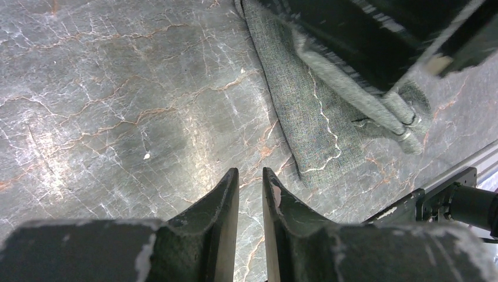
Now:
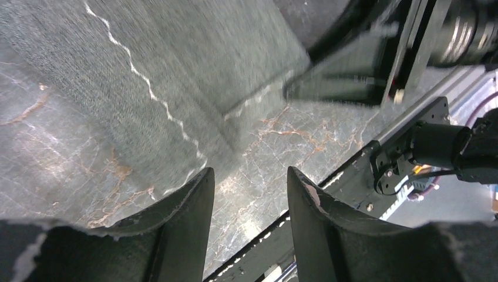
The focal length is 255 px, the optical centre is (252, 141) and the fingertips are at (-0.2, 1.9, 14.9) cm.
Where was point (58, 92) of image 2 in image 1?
[249, 77]
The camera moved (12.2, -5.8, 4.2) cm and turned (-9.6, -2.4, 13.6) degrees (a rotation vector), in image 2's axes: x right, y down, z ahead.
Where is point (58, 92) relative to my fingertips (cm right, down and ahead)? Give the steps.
In image 1: (249, 77)
Lens distortion: small
Without the rotation = (249, 77) rotated by (9.6, 2.4, -13.6) degrees = (239, 31)
Parallax in x = 239 - 58 = 181 px
Pixels from centre = 239 - 252 = -13 px
Depth = (focal length * move right - pixels from centre * move ahead) / parallax = (255 * 12.2 - (-13) * 4.2) / 181 = (3111 - (-54.6)) / 181 = 3165.6 / 181 = 17.5 cm
Right of the camera: about -13.5 cm
Down from the camera: about -3.4 cm
Offset = (right, down, depth) - fingertips = (-13.5, -3.4, 17.5) - (-0.2, 1.9, 14.9) = (-13.3, -5.3, 2.6) cm
Would closing now pinch that exact spot? no
